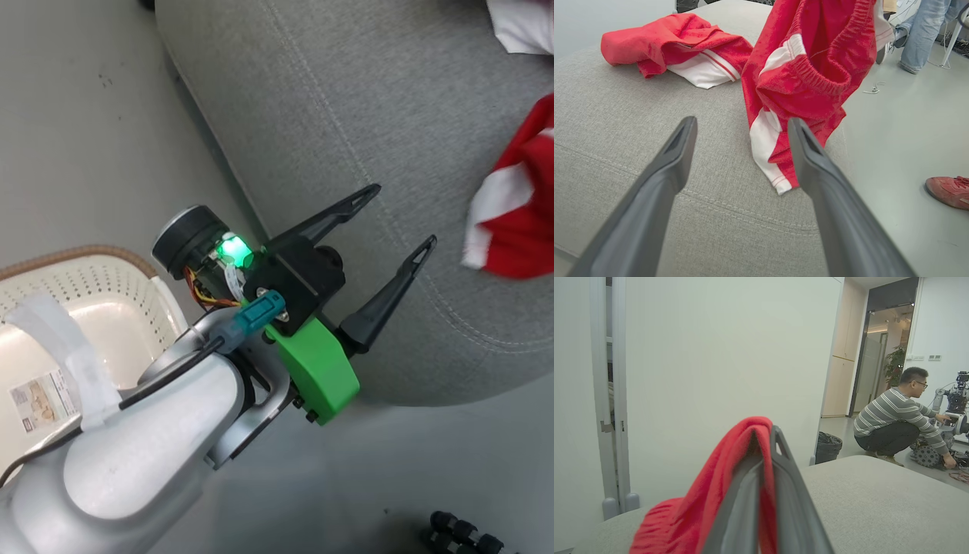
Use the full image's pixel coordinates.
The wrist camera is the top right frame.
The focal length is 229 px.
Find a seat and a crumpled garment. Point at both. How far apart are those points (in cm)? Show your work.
Seat: pixel (578, 138), depth ≈ 26.2 cm
Crumpled garment: pixel (673, 42), depth ≈ 28.9 cm
Gap across the image ≈ 15.9 cm
Depth gap = 28.9 − 26.2 = 2.7 cm
Total distance = √(gap across the image² + depth gap²) = √(15.9² + 2.7²) = 16.1 cm
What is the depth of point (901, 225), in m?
0.618
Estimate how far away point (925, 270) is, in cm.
52.6
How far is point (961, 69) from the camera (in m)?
1.844
